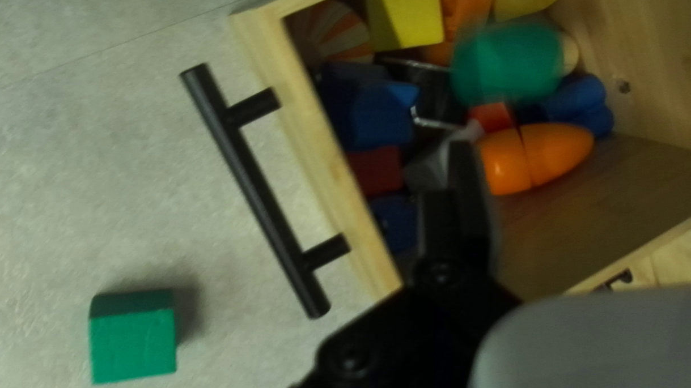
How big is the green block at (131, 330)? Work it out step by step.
Actual span ≈ 4.3 cm
Opposite edges: (129, 293), (135, 378)
Span in the image = √((135 - 129)² + (378 - 293)²) = 85 px
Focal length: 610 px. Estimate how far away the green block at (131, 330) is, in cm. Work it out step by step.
Distance from the camera = focal length × actual span / span in the image = 610 × 4.3 / 85 = 30.9 cm
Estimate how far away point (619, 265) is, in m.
0.253
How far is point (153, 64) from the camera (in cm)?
31.4
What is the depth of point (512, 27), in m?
0.334
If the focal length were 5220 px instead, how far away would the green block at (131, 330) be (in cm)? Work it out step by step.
Distance from the camera = focal length × actual span / span in the image = 5220 × 4.3 / 85 = 264.1 cm
